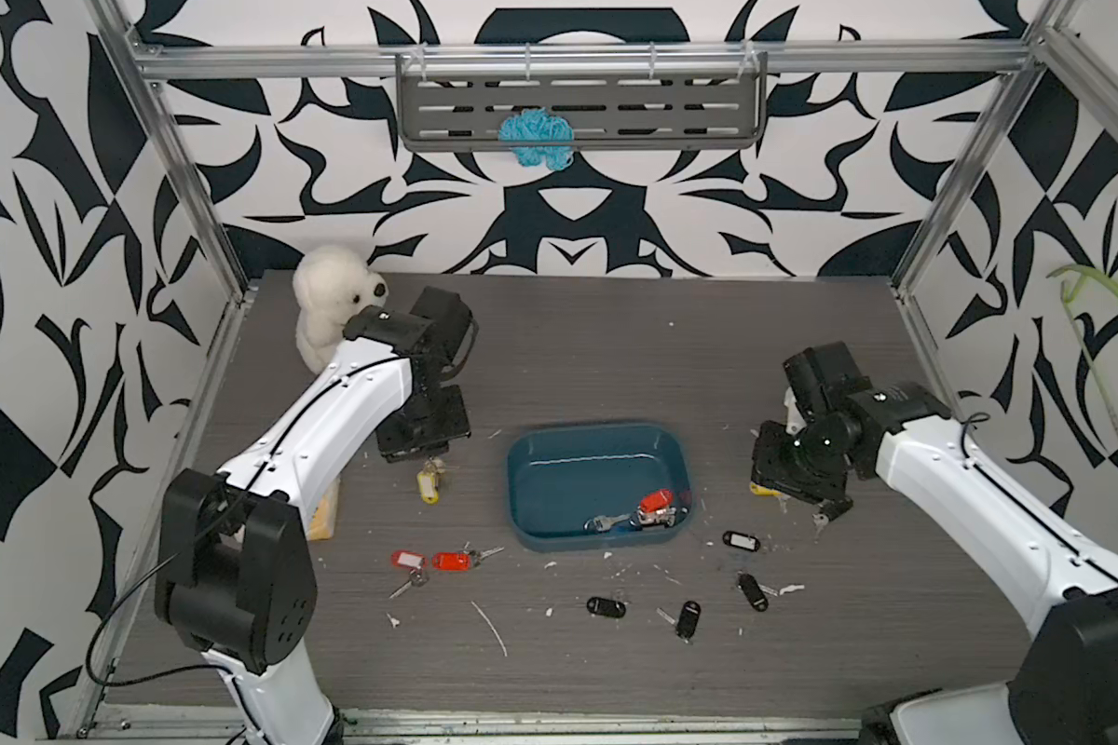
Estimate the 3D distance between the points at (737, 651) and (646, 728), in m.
0.142
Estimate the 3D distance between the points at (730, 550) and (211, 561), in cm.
64.8
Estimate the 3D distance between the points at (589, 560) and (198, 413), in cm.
65.7
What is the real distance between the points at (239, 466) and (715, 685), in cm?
60.8
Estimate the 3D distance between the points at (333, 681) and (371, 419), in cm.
42.6
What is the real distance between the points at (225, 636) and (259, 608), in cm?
3.9
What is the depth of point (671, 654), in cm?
84.6
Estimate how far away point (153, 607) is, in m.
0.484
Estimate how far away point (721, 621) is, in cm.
86.6
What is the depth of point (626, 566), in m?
0.909
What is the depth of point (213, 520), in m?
0.506
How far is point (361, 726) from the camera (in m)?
0.812
